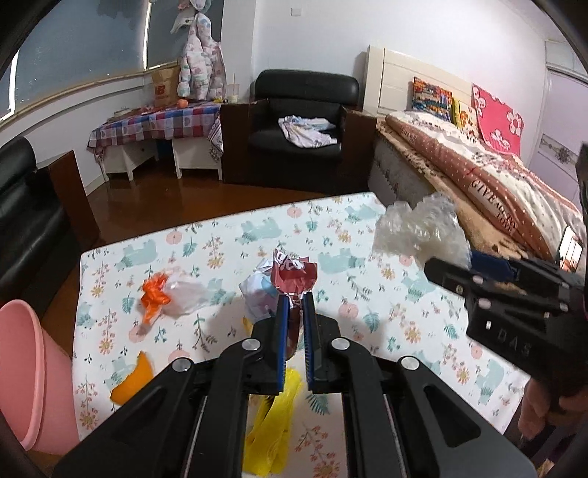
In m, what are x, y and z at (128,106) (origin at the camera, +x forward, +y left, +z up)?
(1.473, 1.659, 1.350)

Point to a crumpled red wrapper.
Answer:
(294,274)

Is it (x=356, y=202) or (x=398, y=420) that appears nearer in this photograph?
(x=398, y=420)

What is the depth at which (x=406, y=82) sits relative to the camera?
131.4 cm

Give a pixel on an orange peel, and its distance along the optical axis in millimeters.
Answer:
(134, 379), 131 millimeters

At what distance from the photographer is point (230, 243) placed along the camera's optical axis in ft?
0.976

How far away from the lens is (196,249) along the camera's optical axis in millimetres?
283

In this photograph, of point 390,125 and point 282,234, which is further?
point 390,125

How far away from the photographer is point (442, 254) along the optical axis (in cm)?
14.2

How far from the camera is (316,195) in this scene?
137.7 cm

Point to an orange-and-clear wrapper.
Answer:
(167, 294)

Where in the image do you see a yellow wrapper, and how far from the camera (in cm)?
(273, 419), 12.4 cm

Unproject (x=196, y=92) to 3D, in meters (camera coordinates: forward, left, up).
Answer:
(1.355, 0.767, 1.159)

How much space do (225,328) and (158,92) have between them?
76.67 inches

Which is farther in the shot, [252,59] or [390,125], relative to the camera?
[252,59]

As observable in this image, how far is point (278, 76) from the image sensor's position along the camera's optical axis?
141.4 centimetres

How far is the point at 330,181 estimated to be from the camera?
1.331 meters

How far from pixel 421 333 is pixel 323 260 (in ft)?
0.509

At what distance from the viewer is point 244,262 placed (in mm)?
277

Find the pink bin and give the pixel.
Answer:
(25, 375)

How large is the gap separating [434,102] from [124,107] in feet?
9.036

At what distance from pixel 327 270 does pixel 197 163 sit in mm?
1501

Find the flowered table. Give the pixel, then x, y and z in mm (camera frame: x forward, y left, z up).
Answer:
[330,228], at (342, -54, 21)
